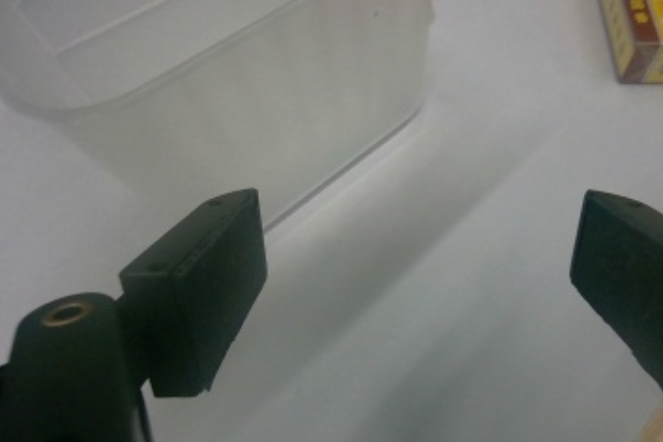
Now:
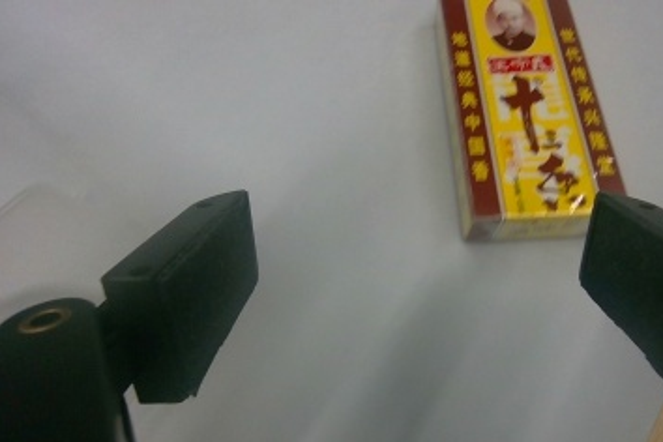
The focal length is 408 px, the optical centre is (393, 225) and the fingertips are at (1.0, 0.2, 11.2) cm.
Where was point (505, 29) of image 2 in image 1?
out of view
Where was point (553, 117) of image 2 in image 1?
out of view
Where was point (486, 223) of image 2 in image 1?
[645, 49]
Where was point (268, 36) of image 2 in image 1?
out of view
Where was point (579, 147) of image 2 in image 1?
out of view
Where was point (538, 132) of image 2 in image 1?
out of view
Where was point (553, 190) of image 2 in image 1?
out of view
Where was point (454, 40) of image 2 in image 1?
out of view
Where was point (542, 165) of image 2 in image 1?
out of view
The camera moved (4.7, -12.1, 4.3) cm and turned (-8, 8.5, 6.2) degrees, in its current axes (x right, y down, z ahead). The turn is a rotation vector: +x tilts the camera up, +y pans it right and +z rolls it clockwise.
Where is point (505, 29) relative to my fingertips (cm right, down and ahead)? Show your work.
Match in image 1: out of view, so can't triangulate
Estimated depth ~ 18.0 cm
Right of the camera = (x - centre x) * depth / focal length = (505 - 393) * 18.0 / 408 = 4.9 cm
Down from the camera = (y - centre y) * depth / focal length = (29 - 225) * 18.0 / 408 = -8.6 cm
From the fingertips = (right, down, depth) - fingertips = (4.9, -8.6, 18.0) - (1.0, 0.2, 11.2) = (3.9, -8.8, 6.8) cm
Between the fingers? no
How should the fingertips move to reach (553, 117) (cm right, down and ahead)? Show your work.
Match in image 1: out of view, so can't triangulate
Estimated depth ~ 16.3 cm
Right of the camera = (x - centre x) * depth / focal length = (553 - 393) * 16.3 / 408 = 6.4 cm
Down from the camera = (y - centre y) * depth / focal length = (117 - 225) * 16.3 / 408 = -4.3 cm
From the fingertips = (right, down, depth) - fingertips = (6.4, -4.3, 16.3) - (1.0, 0.2, 11.2) = (5.4, -4.5, 5.1) cm
Between the fingers? no
